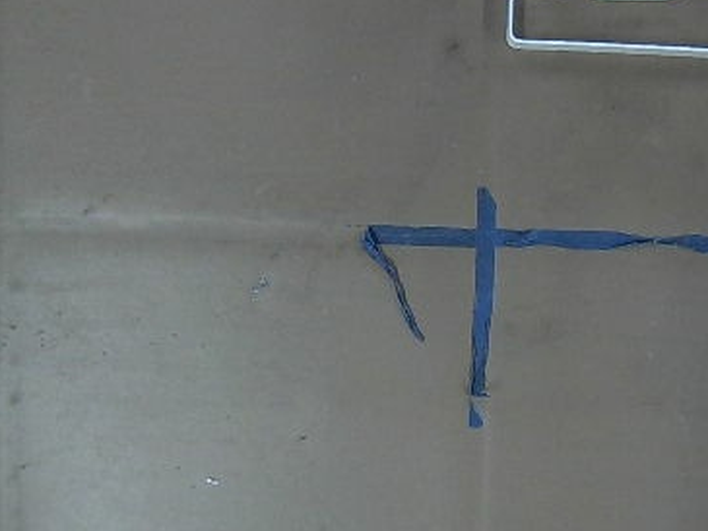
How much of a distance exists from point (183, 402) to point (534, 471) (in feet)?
0.627

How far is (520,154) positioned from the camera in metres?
0.473

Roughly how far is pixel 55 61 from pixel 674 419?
1.230 feet

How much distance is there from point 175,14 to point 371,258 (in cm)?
16.0

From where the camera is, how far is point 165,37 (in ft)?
1.596

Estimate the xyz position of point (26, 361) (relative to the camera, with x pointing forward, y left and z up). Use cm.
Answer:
(49.6, 17.1, -5.1)

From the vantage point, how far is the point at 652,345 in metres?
0.469

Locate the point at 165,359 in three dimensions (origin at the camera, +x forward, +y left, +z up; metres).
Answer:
(0.490, 0.098, -0.050)

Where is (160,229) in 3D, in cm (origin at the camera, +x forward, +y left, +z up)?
(48.9, 10.0, 1.8)

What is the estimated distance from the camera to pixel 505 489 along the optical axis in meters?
0.476

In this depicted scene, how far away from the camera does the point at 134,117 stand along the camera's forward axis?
488 millimetres

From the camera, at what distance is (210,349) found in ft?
1.600

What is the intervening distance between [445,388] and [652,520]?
0.135 m

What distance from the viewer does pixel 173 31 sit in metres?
0.486

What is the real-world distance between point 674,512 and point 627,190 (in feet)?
0.581

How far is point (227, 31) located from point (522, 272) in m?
0.197

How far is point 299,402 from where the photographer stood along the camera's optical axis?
0.484 meters

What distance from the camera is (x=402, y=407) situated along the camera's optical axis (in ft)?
1.575
